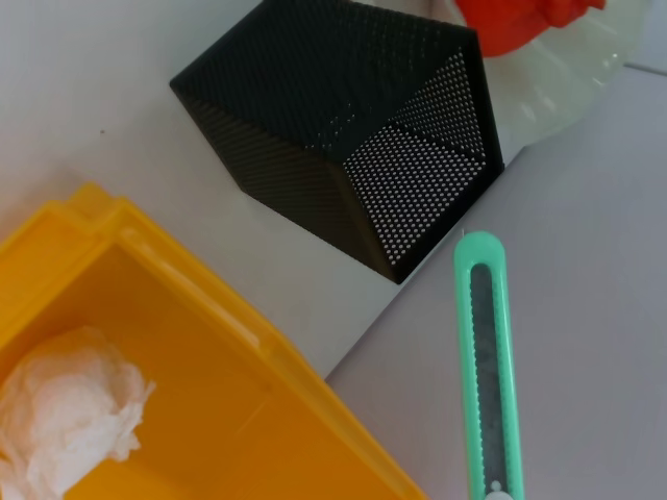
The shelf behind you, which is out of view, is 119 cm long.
Is the surface at x=649, y=63 farther from the camera than the holder at x=345, y=135, or is it the other way around?

The surface at x=649, y=63.

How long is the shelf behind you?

The shelf behind me is 119 cm long.

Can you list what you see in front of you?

I see a black mesh holder, a green utility knife, a yellow-orange bin with crumpled white material in it, and a red object on a pale translucent item.

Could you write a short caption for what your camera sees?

A tabletop seen from above, with a cutter and a mesh pen holder beside a brightly coloured bin.

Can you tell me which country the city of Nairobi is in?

Nairobi is in Kenya.

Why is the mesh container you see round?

It isn't round; the mesh container has a square opening and flat sides.

